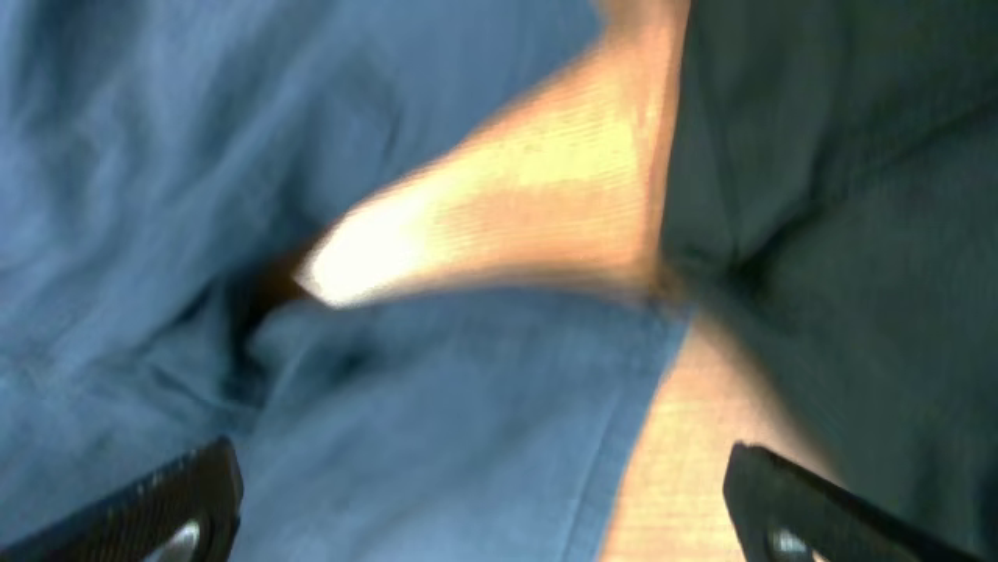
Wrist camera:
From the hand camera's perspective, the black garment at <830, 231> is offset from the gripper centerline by 1.9 cm up.
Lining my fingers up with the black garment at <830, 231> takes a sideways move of 10.6 cm right.
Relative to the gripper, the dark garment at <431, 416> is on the left.
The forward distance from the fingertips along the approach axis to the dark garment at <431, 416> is 9.8 cm.
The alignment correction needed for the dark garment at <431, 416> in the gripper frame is 2.7 cm left and 6.9 cm down.
